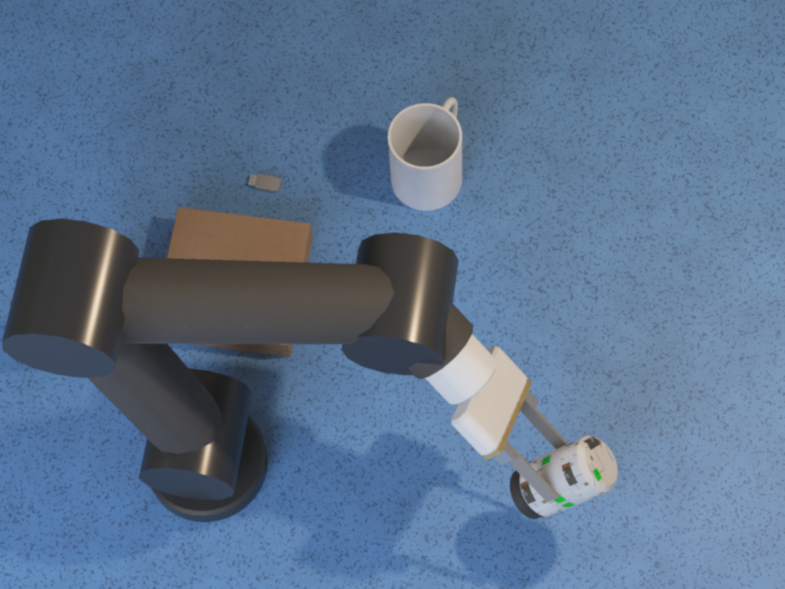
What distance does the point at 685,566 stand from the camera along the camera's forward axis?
84.99 inches

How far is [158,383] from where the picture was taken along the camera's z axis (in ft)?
6.294

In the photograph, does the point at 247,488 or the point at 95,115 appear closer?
the point at 247,488

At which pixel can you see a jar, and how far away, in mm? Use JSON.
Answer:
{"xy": [568, 476], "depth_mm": 2033}

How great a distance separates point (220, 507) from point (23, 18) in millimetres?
731

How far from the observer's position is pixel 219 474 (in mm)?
2071

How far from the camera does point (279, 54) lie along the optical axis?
244.0 centimetres

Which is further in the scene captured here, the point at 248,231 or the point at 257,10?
the point at 257,10

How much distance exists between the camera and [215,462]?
81.45 inches

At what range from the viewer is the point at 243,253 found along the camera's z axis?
2288 millimetres

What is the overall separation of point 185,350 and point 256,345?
92 mm

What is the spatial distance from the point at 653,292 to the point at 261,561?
0.568 m

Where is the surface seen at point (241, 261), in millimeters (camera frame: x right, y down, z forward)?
(-149, -32, 1887)

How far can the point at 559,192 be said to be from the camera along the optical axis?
2349 millimetres

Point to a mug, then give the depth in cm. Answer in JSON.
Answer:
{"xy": [425, 147], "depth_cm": 237.5}

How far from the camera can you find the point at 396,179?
2.308 meters

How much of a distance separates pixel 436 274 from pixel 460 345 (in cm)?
7.9

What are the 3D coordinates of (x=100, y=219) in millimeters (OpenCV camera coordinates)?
(-362, -93, 2355)

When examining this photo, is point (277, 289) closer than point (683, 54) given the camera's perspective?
Yes
